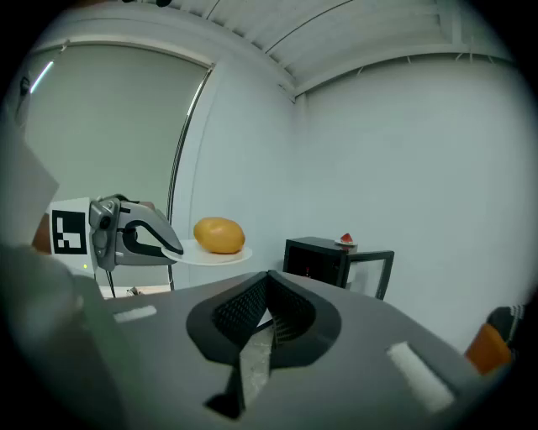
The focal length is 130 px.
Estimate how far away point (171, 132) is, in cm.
57.9
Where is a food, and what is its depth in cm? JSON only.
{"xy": [218, 235], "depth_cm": 18.9}
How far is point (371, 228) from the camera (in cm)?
82.4
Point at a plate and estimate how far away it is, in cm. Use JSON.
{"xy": [209, 256], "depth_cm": 18.6}
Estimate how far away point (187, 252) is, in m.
0.182
